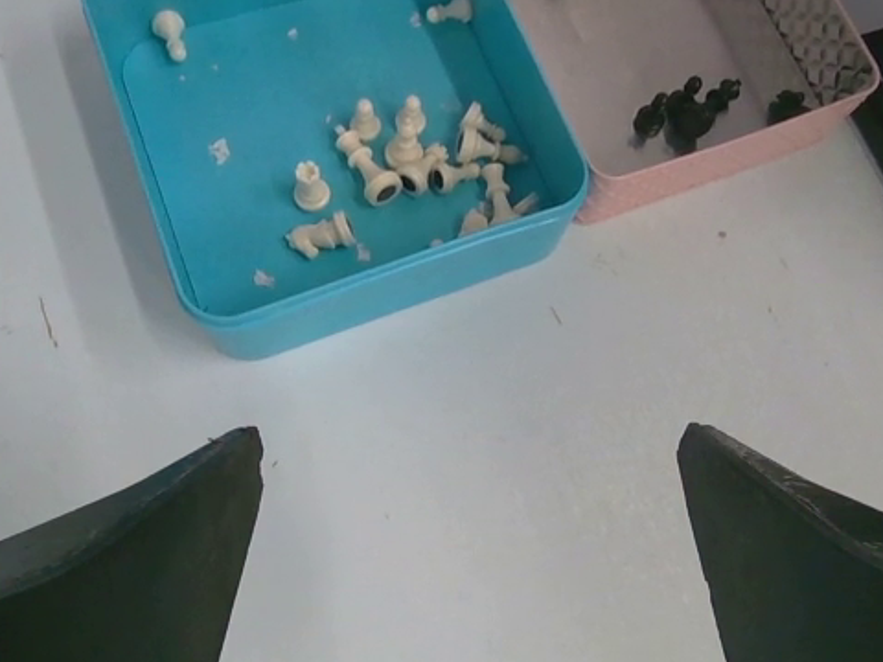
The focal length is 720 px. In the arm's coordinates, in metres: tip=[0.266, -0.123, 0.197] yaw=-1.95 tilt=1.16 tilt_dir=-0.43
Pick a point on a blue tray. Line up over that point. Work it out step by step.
Blue tray: pixel (302, 6)
Where the gripper would land: (427, 498)
Error right in the picture ~ -0.071 m
Error up in the picture ~ 0.259 m
Picture right, in the arm's axes = (cos(yaw), sin(yaw)) = (cos(-1.95), sin(-1.95)) = (-0.370, -0.929)
Picture up, in the arm's axes = (-sin(yaw), cos(yaw)) = (0.929, -0.370)
Move = error right * picture right + error up * picture up = -0.071 * (-0.370, -0.929) + 0.259 * (0.929, -0.370) = (0.267, -0.030) m
Goal = tip + move = (0.266, -0.123) + (0.267, -0.030) = (0.533, -0.153) m
Distance to move = sqrt(0.267**2 + (-0.030)**2) = 0.269 m
Lined up before moving (within 0.02 m)? 0.269 >= 0.02, so no
